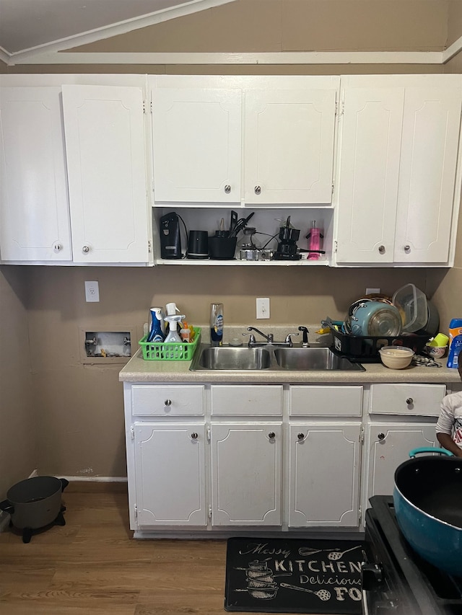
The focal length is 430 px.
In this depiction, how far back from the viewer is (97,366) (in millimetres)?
2682

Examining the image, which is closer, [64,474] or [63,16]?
[63,16]

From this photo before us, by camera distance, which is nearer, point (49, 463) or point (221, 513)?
point (221, 513)

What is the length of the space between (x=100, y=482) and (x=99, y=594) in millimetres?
856

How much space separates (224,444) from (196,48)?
2.13 metres

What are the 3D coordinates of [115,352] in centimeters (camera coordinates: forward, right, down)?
(268, -72, 28)

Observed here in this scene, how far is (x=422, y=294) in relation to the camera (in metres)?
2.40

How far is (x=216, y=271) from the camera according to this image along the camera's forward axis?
2.60m

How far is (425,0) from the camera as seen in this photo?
2.35 meters

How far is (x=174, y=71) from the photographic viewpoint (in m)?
2.41

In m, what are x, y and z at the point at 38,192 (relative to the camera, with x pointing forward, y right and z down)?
(2.21, -0.99, -0.59)

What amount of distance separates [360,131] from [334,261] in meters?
0.65

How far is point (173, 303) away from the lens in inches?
101

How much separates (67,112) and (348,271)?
174 cm

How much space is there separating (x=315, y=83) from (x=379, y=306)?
1.17 meters

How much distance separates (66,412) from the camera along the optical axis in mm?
2729

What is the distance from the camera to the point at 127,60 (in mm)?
2404

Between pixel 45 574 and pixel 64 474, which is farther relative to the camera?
pixel 64 474

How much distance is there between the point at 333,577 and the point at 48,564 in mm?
1379

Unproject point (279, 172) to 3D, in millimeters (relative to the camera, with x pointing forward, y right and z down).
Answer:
(2182, 247, -683)

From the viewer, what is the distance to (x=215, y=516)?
2188mm
